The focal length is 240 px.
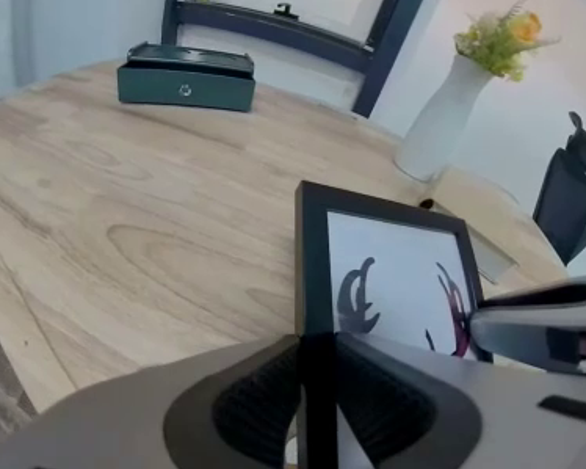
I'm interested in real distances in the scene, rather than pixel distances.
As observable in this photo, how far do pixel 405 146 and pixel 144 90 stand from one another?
0.481 m

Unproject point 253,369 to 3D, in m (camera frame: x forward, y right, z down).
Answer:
(0.078, -0.015, 0.048)

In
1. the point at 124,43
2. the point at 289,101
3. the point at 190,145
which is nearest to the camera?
the point at 190,145

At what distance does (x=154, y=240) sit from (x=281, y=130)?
0.981 feet

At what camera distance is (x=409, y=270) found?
5.64 inches

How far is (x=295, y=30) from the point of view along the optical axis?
726 mm

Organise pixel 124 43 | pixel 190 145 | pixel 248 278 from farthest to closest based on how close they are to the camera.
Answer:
pixel 124 43 → pixel 190 145 → pixel 248 278

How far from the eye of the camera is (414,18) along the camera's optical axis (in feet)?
1.856

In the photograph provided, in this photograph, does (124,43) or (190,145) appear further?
(124,43)

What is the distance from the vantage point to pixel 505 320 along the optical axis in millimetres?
100

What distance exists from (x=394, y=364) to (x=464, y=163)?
1.197 meters

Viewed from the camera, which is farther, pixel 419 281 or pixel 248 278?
pixel 248 278

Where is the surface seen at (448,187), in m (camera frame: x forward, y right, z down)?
(0.328, 0.250, -0.075)

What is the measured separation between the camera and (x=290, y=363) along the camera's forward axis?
102mm

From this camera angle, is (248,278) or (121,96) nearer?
(248,278)

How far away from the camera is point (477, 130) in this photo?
80.5 centimetres

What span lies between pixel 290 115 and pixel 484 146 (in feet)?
3.154

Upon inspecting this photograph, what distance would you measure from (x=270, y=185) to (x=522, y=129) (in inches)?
47.75

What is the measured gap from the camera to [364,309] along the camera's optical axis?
129 mm

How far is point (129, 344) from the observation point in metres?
0.130

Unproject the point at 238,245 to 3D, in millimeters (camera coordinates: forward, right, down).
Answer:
(207, -48, 10)

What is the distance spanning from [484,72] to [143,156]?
0.514 m

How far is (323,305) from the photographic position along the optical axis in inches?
4.81
